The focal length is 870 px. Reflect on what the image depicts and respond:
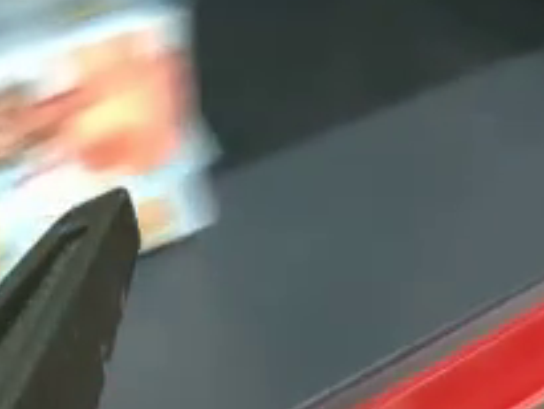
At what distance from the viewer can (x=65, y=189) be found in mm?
346

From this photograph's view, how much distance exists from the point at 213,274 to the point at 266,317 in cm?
3.6

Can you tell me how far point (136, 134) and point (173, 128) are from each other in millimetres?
15

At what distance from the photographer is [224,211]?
15.97 inches

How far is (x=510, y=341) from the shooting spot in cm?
33.4

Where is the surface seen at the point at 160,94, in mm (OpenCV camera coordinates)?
(-41, -41, 342)

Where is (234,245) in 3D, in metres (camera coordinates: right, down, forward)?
(-0.015, 0.019, 0.386)

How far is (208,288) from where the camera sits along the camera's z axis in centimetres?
36.6

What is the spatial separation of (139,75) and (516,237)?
0.547ft

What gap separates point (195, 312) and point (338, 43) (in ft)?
0.736

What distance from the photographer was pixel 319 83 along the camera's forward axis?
1.595 feet

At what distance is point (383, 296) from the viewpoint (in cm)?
34.7

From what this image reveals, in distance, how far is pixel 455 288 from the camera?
1.128 feet

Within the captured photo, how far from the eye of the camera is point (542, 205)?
37.8 centimetres

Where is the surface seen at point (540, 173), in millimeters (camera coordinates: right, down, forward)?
(126, -14, 396)

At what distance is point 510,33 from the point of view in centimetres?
50.7

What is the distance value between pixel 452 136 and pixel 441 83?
0.170 feet
